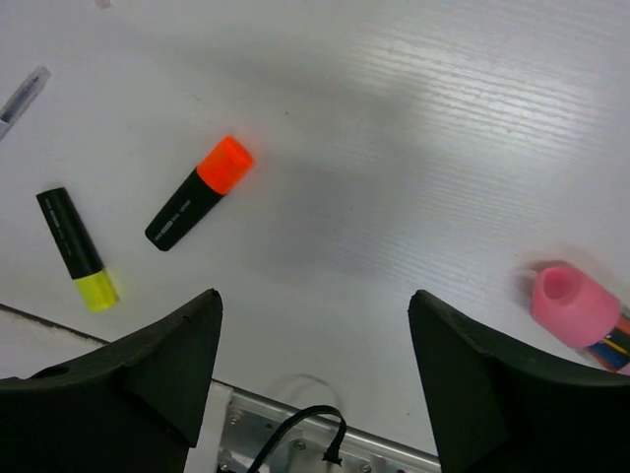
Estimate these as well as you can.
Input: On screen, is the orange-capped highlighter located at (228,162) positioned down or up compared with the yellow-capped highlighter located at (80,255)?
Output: Up
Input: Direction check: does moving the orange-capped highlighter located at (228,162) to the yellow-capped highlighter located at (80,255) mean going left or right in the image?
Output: Left
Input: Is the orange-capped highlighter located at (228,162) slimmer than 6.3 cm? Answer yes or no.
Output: Yes
